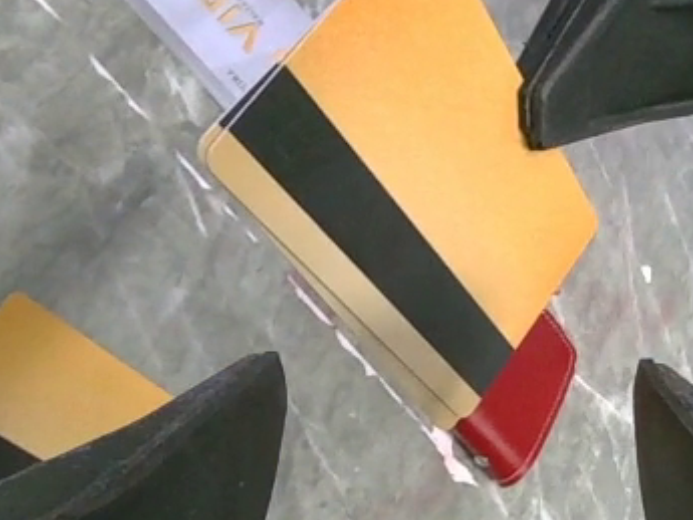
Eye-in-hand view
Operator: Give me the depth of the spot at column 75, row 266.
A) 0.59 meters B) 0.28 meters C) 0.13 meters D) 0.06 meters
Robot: B
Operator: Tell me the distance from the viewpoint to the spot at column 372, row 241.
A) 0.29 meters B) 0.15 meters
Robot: B
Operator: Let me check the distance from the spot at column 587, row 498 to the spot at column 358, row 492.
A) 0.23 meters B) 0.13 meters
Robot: B
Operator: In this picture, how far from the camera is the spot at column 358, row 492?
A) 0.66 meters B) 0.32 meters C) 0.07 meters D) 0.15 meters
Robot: B
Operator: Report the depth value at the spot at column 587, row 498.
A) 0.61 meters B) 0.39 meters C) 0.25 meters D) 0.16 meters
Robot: B
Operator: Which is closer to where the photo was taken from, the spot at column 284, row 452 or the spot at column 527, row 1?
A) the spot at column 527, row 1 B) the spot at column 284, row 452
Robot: B
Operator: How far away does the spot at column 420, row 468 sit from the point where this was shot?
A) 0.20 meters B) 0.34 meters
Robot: B
